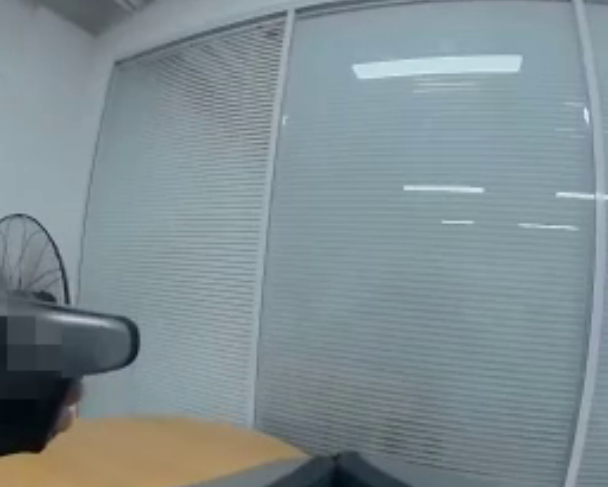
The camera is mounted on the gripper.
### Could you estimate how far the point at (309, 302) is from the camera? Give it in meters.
1.164 m

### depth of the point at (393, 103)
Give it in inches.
44.4 in

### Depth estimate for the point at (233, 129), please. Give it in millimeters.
1367 mm

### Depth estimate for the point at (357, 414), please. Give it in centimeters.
105.5 cm

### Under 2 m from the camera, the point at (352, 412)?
yes

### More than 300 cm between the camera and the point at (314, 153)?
no

